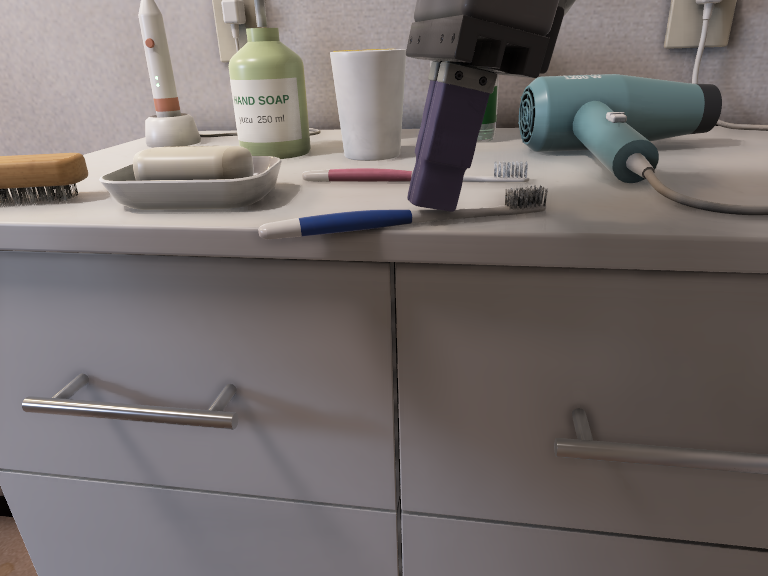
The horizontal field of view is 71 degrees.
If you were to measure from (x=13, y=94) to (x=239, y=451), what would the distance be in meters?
0.718

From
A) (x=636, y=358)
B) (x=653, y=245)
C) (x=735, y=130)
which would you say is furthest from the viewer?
(x=735, y=130)

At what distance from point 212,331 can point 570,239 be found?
0.852ft

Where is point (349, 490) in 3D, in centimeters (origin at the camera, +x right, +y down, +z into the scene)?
(-2.8, 16.7, 44.8)

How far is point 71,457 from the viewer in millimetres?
487

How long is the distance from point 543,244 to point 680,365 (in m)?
0.128

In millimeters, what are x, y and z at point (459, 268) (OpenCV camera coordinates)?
(49, -13, 352)

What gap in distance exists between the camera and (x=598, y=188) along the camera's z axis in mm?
414

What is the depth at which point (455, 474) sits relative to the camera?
42.3 centimetres

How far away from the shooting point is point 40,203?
427 mm

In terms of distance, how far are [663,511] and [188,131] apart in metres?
0.629

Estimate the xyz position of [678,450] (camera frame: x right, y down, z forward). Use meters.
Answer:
(0.183, 0.101, 0.337)

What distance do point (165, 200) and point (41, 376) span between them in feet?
0.653

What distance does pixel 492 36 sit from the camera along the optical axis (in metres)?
0.269

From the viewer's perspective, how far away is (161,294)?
1.308ft

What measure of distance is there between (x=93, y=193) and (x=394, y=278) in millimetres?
268

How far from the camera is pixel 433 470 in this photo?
16.72 inches

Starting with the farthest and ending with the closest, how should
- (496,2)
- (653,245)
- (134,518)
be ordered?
(134,518) → (653,245) → (496,2)

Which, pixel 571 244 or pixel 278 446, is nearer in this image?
pixel 571 244

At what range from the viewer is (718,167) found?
46.5cm

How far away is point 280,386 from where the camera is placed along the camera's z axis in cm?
41.5

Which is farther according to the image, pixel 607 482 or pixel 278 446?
pixel 278 446

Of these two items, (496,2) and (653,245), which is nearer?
(496,2)
